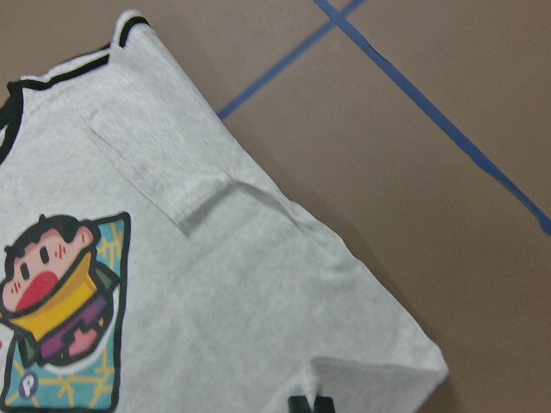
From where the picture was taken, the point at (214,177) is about 33.3 centimeters away.
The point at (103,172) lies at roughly 36.7 centimeters from the camera.
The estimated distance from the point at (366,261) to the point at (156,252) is 17.6 centimeters.
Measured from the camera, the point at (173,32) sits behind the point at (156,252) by 9.8 centimeters.
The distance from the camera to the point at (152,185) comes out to 34.6 centimeters.
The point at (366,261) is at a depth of 32.6 centimeters.
